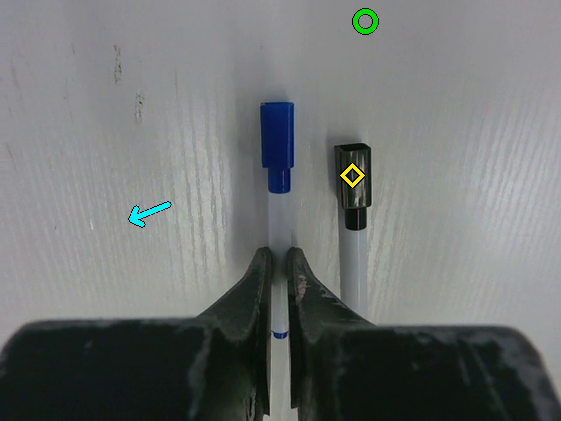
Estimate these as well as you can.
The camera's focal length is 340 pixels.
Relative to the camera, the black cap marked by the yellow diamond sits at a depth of 0.126 m.
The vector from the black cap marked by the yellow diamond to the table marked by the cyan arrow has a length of 0.091 m.
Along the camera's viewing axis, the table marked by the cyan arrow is 0.140 m out.
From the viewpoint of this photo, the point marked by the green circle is 0.119 m away.
